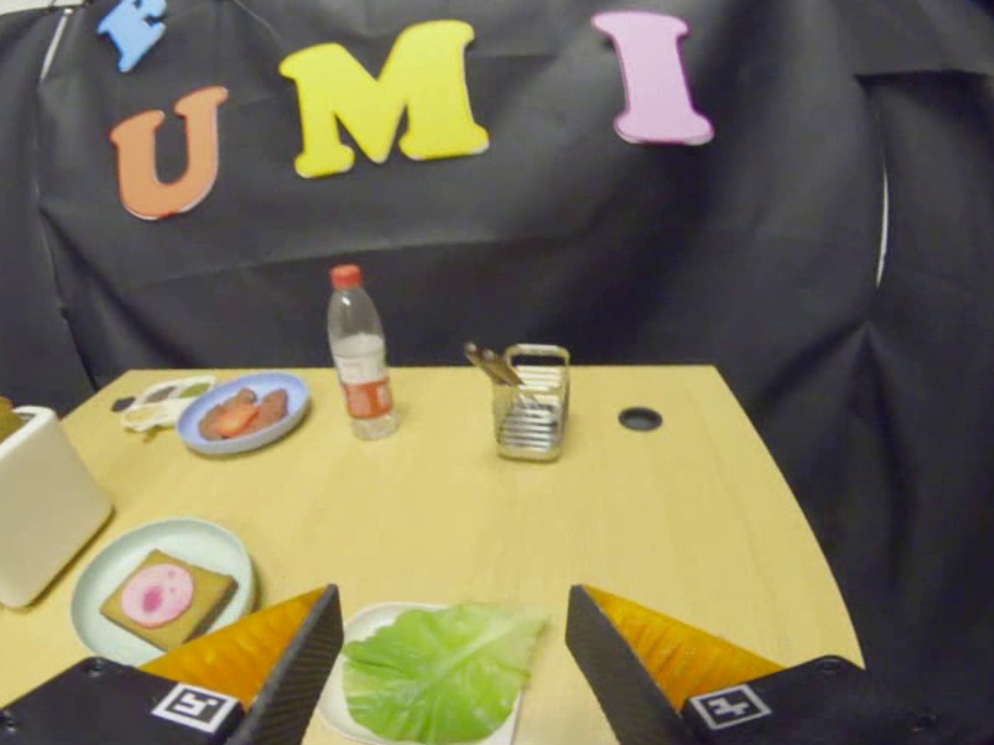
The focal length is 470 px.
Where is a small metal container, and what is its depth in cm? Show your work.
Position in the image: (530, 406)
Opposite edges: (493, 397), (566, 405)
Size in pixels = √((566 - 493)² + (405 - 397)²) = 73 px
Actual size ≈ 8.2 cm
Distance = focal length × actual size / size in pixels = 470 × 8.2 / 73 = 52.8 cm
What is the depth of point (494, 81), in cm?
60.5
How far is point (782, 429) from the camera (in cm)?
80.1
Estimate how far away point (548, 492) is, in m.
0.45
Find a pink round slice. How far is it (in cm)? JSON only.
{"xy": [160, 593], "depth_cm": 30.5}
